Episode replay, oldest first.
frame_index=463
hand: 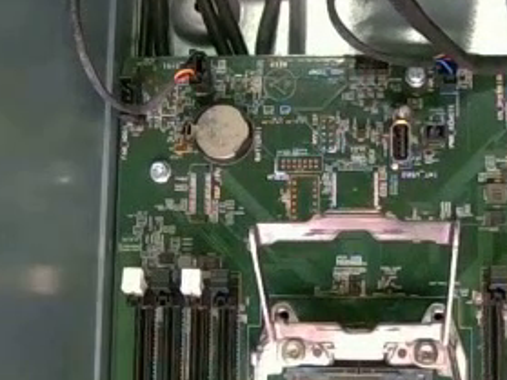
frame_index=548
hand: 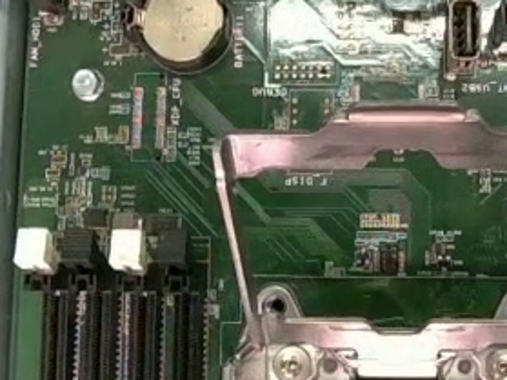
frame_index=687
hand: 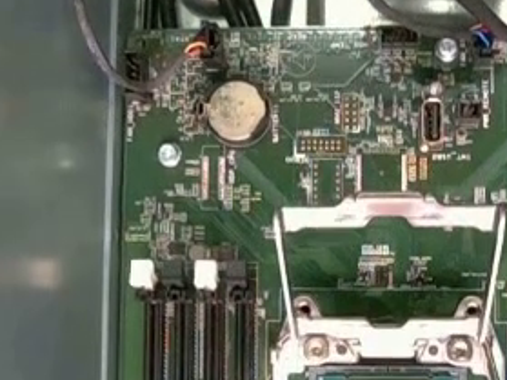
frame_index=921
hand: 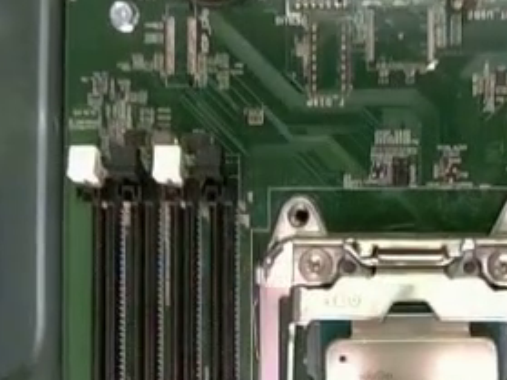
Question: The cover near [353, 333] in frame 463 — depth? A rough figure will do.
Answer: 25 centimeters.

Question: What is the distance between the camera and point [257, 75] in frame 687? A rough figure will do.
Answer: 25 centimeters.

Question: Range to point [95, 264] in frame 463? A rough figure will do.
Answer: 26 centimeters.

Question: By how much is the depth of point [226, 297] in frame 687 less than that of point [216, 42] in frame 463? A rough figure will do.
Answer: 5 centimeters.

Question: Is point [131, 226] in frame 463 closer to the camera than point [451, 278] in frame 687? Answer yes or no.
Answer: No.

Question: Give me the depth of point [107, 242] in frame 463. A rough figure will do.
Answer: 27 centimeters.

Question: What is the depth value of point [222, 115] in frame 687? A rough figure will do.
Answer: 24 centimeters.

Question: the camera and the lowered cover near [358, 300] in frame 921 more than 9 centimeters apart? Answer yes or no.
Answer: Yes.

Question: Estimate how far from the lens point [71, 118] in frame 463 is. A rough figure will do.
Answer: 24 centimeters.

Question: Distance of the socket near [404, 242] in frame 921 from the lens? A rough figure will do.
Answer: 17 centimeters.

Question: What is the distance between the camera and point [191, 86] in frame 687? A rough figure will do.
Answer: 25 centimeters.

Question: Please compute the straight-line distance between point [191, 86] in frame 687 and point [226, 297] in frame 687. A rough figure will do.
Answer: 7 centimeters.

